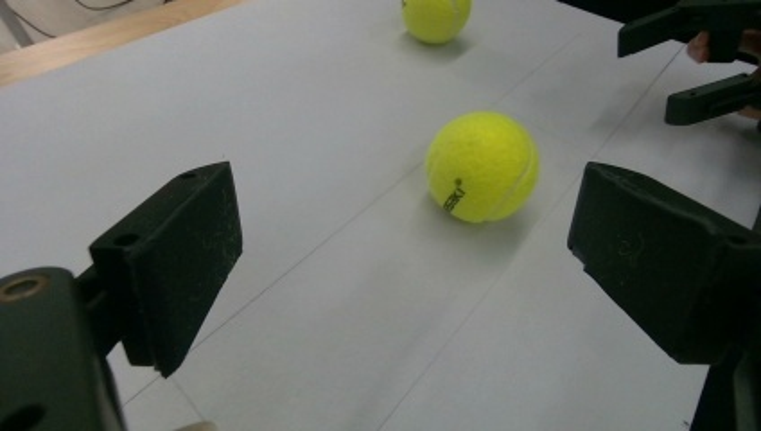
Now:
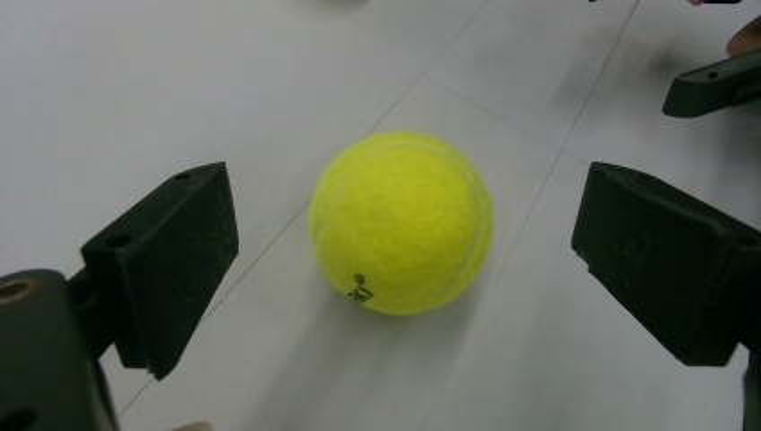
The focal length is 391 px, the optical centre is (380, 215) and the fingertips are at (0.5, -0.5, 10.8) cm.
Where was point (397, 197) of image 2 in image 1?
[484, 135]
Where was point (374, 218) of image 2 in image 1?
[470, 145]
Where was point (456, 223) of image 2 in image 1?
[516, 153]
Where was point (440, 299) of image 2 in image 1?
[504, 201]
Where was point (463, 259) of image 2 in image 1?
[520, 174]
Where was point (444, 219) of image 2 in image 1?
[509, 149]
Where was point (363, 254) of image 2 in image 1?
[462, 164]
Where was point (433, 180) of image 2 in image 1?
[505, 129]
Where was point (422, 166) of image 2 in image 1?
[498, 122]
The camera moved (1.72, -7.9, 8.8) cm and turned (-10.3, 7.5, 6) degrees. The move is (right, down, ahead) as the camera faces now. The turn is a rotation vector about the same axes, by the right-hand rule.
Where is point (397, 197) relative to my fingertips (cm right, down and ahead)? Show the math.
Same point in image 1: (484, 135)
Lens distortion: small
With the camera's turn undone = (484, 135) rotated by (10.3, -7.5, -6) degrees = (422, 53)
Parallax in y = 53 - 197 = -144 px
Pixels from centre = 53 - 215 = -162 px
Depth = (focal length * move down - pixels from centre * move ahead) / parallax = (391 * (-7.9) - (-162) * 8.8) / (-144) = (-3088.9 - (-1425.6)) / (-144) = -1663.3 / (-144) = 11.6 cm
Right of the camera = (x - centre x) * depth / focal length = (397 - 380) * 11.6 / 391 = 0.5 cm
Down from the camera = (y - centre y) * depth / focal length = (197 - 215) * 11.6 / 391 = -0.5 cm
Offset = (right, down, depth) - fingertips = (0.5, -0.5, 11.6) - (0.5, -0.5, 10.8) = (0.0, 0.0, 0.8) cm
Between the fingers? maybe
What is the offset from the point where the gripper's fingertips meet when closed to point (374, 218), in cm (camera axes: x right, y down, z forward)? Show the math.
Same point in image 1: (470, 145)
Lens distortion: small
With the camera's turn undone = (470, 145) rotated by (10.3, -7.5, -6) degrees = (409, 65)
Parallax in y = 65 - 218 = -153 px
Pixels from centre = 65 - 215 = -150 px
Depth = (focal length * move down - pixels from centre * move ahead) / parallax = (391 * (-7.9) - (-150) * 8.8) / (-153) = (-3088.9 - (-1320)) / (-153) = -1768.9 / (-153) = 11.6 cm
Right of the camera = (x - centre x) * depth / focal length = (374 - 380) * 11.6 / 391 = -0.2 cm
Down from the camera = (y - centre y) * depth / focal length = (218 - 215) * 11.6 / 391 = 0.1 cm
Offset = (right, down, depth) - fingertips = (-0.2, 0.1, 11.6) - (0.5, -0.5, 10.8) = (-0.7, 0.6, 0.8) cm
Between the fingers? maybe
